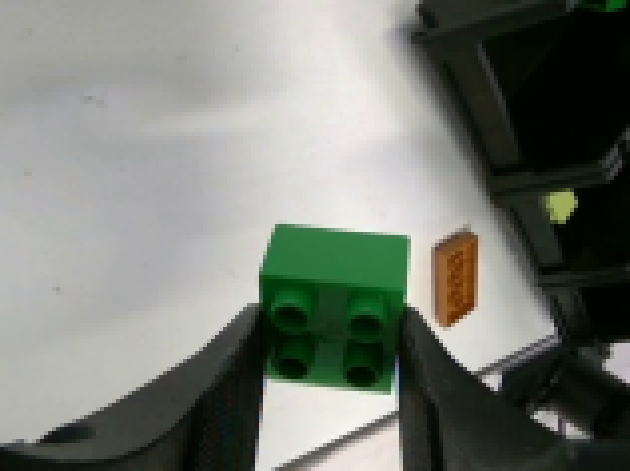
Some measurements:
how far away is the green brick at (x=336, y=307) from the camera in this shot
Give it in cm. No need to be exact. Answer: About 13 cm.
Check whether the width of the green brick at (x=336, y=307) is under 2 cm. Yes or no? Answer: No
